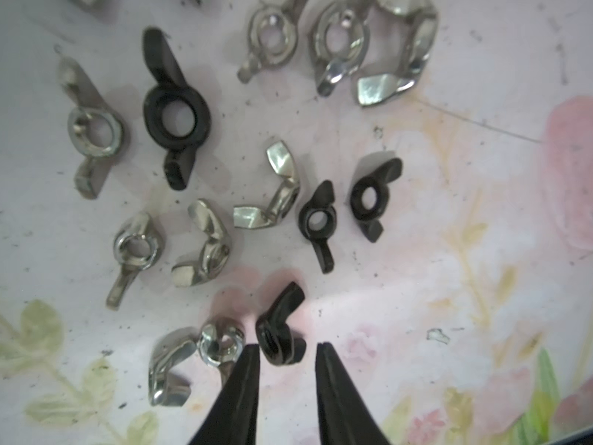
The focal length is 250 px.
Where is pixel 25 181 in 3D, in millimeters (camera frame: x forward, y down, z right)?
(80, -13, -91)

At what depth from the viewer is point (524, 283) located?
14.7 centimetres

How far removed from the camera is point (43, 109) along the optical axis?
2.95 inches

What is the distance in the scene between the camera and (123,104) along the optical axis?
79 mm

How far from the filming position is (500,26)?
0.100 meters

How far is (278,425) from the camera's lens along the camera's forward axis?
0.455 ft

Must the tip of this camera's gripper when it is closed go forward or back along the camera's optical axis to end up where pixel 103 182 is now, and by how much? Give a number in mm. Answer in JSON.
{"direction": "back", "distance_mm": 19}

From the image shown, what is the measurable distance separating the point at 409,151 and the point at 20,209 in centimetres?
14.6

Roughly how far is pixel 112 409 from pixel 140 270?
7.2cm

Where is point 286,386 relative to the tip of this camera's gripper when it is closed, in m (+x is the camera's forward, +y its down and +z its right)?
(0.036, 0.032, -0.002)

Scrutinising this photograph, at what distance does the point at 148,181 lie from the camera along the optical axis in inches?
3.46

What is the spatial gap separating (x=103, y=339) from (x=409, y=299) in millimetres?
143

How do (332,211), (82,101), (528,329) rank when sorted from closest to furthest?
1. (82,101)
2. (332,211)
3. (528,329)

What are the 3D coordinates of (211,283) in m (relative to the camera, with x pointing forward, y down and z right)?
(0.105, 0.024, -0.036)

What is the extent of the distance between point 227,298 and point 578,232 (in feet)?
0.634

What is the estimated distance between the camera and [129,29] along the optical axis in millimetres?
74

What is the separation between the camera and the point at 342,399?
0.069 metres

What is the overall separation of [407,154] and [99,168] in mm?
113

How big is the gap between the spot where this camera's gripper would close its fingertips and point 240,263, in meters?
0.040

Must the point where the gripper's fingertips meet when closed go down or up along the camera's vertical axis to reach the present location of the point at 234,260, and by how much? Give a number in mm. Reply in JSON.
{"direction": "up", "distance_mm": 34}

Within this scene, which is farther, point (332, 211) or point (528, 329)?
point (528, 329)

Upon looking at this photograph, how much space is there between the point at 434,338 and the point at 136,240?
15.7 centimetres

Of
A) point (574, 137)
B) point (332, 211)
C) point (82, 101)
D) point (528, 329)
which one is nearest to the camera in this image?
point (82, 101)

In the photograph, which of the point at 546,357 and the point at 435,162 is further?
the point at 546,357

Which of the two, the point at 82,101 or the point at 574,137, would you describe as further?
the point at 574,137

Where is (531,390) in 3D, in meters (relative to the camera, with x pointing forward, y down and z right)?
(0.181, 0.109, 0.163)

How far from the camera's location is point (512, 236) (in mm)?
135
